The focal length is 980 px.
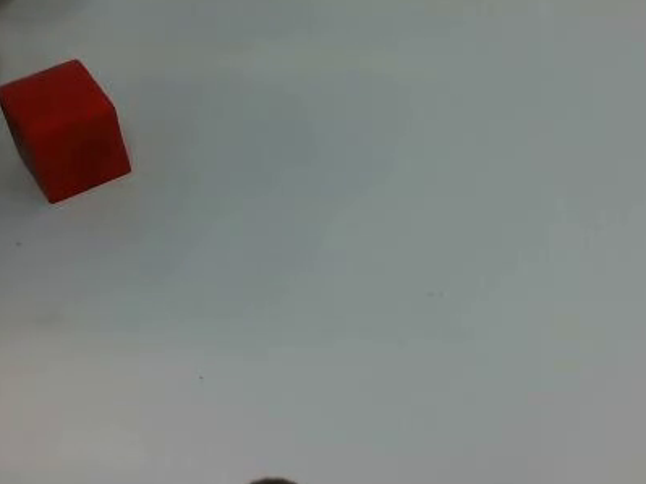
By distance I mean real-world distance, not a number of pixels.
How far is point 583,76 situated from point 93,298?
1.052 ft

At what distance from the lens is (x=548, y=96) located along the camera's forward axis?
59.5cm

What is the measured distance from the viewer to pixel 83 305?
50.3cm

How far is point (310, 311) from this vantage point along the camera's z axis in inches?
19.44

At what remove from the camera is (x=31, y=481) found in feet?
1.437

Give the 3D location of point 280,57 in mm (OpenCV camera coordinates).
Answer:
(-26, -117, 629)

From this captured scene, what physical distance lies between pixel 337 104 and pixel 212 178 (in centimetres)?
9.4

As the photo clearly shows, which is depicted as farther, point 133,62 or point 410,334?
point 133,62

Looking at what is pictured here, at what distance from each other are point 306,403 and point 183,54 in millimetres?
277

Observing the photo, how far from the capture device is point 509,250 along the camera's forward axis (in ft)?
1.689

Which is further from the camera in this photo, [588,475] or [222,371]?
[222,371]

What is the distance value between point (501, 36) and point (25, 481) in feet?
1.294

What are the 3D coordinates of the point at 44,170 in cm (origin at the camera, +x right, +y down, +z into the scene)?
(-14.8, -3.8, 53.2)

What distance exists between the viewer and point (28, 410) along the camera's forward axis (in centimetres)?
46.3

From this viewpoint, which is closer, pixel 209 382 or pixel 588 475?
pixel 588 475

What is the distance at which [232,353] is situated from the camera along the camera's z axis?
47.9cm

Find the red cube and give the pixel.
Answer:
(65, 130)

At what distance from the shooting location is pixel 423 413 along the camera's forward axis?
451 millimetres
